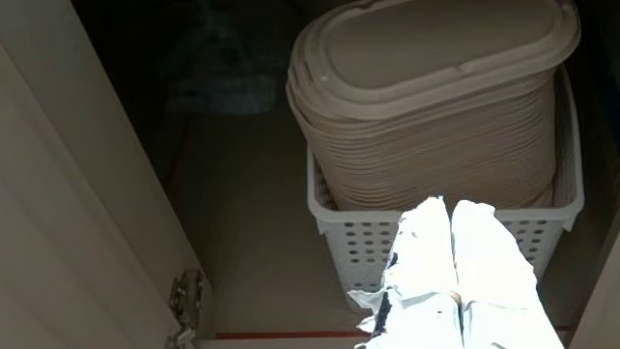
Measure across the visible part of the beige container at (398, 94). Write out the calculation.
Actual size ≈ 23.0 cm
Endpoints: (289, 96), (553, 92)
Size in the image = √((553 − 289)² + (96 − 92)²) = 264 px
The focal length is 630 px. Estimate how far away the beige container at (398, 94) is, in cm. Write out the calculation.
Distance = focal length × actual size / size in the image = 630 × 23.0 / 264 = 54.9 cm
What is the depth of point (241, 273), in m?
0.786
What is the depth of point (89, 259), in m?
0.470
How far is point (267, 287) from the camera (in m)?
0.771
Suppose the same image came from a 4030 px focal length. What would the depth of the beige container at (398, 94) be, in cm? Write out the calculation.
Distance = focal length × actual size / size in the image = 4030 × 23.0 / 264 = 351.1 cm
